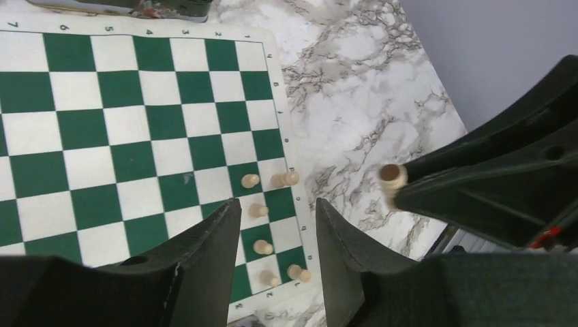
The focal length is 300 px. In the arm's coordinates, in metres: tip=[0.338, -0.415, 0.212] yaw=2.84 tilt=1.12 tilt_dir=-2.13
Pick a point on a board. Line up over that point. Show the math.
Board: pixel (145, 112)
Spot straight below the gripper: (202, 213)
Offset right in the picture: about -0.063 m
Offset up in the picture: about 0.102 m
Picture right, in the arm's axes = (cos(yaw), sin(yaw)) = (cos(2.84), sin(2.84)) = (-0.955, 0.297)
Picture up, in the arm's axes = (-sin(yaw), cos(yaw)) = (-0.297, -0.955)
Move = offset right * picture right + offset up * picture up = -0.063 * (-0.955, 0.297) + 0.102 * (-0.297, -0.955) = (0.030, -0.116) m
New position = tip + move = (0.338, -0.415) + (0.030, -0.116) = (0.368, -0.531) m
Distance to move = sqrt(0.030^2 + (-0.116)^2) = 0.120 m
Lined up to begin with (within 0.02 m)? 0.120 >= 0.02, so no
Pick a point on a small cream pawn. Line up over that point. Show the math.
Small cream pawn: pixel (300, 274)
Spot straight below the gripper: (202, 213)
Offset right in the picture: about 0.115 m
Offset up in the picture: about -0.071 m
Picture right, in the arm's axes = (cos(yaw), sin(yaw)) = (cos(2.84), sin(2.84)) = (-0.955, 0.297)
Picture up, in the arm's axes = (-sin(yaw), cos(yaw)) = (-0.297, -0.955)
Move = offset right * picture right + offset up * picture up = 0.115 * (-0.955, 0.297) + (-0.071) * (-0.297, -0.955) = (-0.089, 0.102) m
New position = tip + move = (0.338, -0.415) + (-0.089, 0.102) = (0.249, -0.313) m
Distance to move = sqrt((-0.089)^2 + 0.102^2) = 0.135 m
Lined up to begin with (within 0.02 m)? 0.135 >= 0.02, so no
